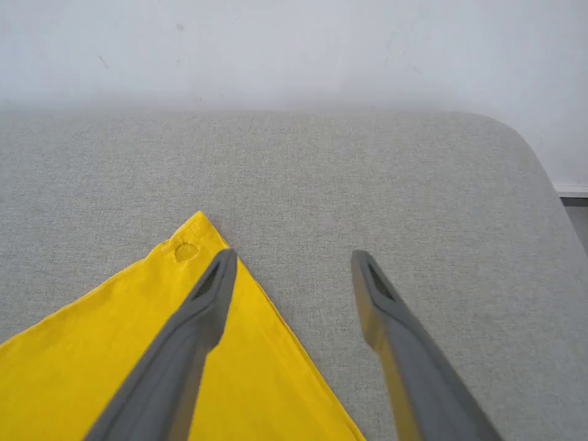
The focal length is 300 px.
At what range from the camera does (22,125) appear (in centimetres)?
35.3

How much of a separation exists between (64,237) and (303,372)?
0.234 metres

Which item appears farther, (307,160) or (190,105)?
(190,105)

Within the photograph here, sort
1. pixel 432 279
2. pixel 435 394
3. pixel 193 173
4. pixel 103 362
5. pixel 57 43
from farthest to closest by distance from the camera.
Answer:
pixel 57 43, pixel 193 173, pixel 432 279, pixel 103 362, pixel 435 394

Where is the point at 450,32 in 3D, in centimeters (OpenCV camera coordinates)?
(19.3, -23.3, 36.8)

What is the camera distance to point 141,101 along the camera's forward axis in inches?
18.55

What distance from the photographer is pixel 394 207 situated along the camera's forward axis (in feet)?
0.960

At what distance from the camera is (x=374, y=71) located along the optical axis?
1.377 ft

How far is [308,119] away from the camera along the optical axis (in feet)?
1.191

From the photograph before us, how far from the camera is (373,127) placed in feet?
1.172

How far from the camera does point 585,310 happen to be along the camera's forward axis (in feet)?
0.860

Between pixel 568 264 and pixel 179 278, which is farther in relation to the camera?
pixel 568 264

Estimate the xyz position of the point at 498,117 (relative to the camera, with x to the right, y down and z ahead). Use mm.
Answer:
(332, -168, 488)

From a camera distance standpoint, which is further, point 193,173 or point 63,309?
point 193,173

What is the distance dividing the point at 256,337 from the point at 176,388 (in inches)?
6.84

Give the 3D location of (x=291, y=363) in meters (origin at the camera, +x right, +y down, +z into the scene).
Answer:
(-0.002, 0.104, 0.220)

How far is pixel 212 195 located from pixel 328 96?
0.884ft

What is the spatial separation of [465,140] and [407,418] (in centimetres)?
36.8

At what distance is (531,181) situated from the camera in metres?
0.331

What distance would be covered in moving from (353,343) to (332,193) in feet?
0.450

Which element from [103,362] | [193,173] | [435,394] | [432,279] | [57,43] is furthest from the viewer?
[57,43]

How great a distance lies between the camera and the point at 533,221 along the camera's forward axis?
303mm

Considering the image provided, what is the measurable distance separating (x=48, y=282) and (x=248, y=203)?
17.7 centimetres
